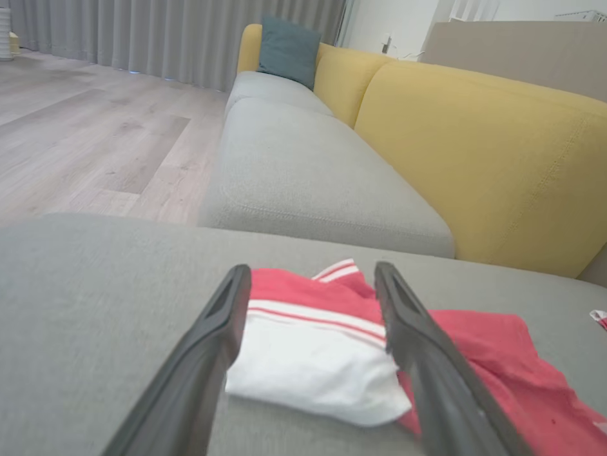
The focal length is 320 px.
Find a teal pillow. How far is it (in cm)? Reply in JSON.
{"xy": [289, 49], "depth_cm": 239.4}
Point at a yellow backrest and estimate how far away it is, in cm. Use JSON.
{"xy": [524, 157], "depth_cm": 63.8}
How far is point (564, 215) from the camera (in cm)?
63.7
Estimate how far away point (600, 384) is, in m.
0.333
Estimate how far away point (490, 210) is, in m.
0.701
